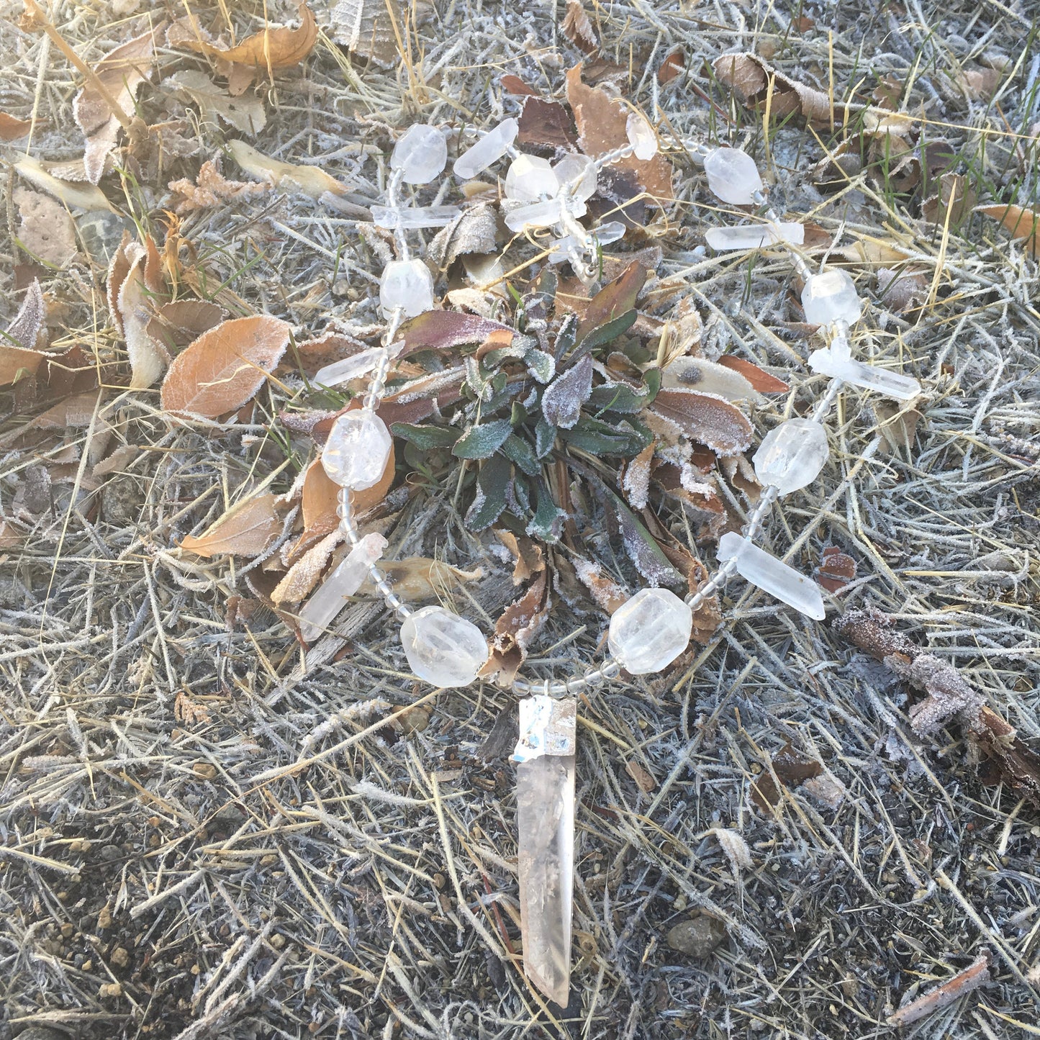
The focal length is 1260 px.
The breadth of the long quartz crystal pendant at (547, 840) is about 1.4 centimetres.
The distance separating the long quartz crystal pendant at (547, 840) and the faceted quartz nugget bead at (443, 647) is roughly 6.0 centimetres.
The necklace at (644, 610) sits 35.3 centimetres from the camera.
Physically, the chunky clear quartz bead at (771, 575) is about 3.8 centimetres in length.
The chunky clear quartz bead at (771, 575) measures 1.0 centimetres across.
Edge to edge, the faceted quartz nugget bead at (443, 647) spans 2.0 centimetres.
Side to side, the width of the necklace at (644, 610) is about 17.2 centimetres.
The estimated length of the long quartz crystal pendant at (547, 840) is 8.1 centimetres.
